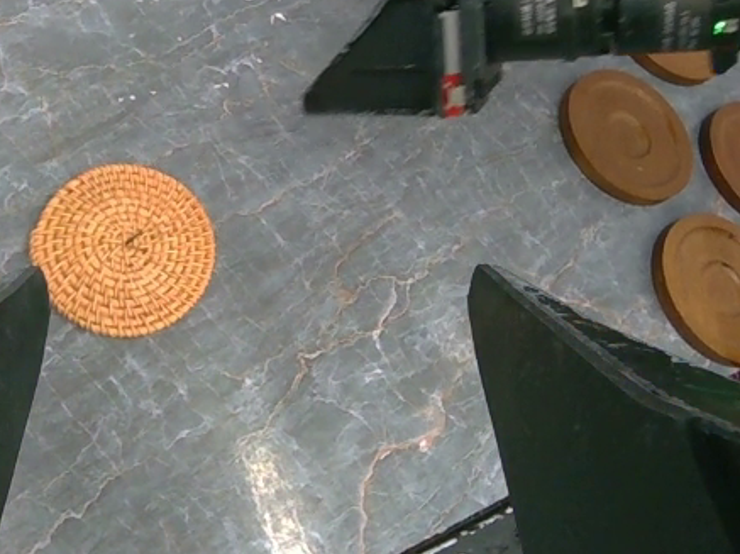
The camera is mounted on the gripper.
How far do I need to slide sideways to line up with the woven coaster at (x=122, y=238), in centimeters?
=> left 7.6 cm
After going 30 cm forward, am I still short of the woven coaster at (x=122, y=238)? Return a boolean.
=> false
